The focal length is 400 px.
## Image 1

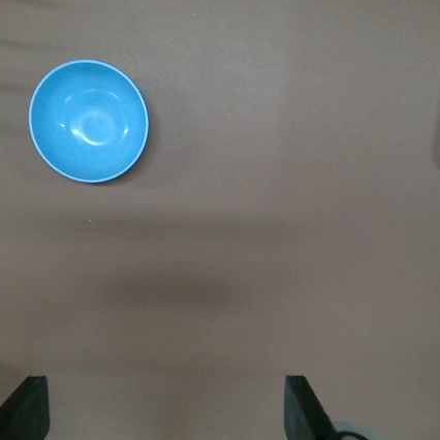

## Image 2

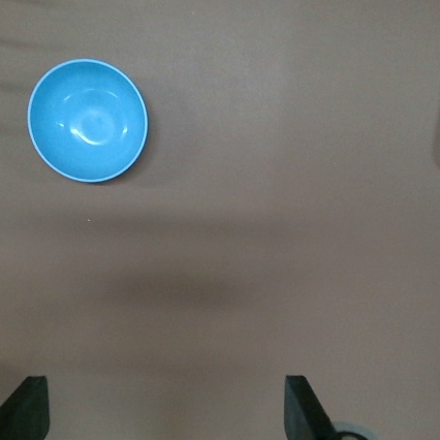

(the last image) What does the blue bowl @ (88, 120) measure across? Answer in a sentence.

Edge to edge, the blue bowl @ (88, 120) spans 13.8 cm.

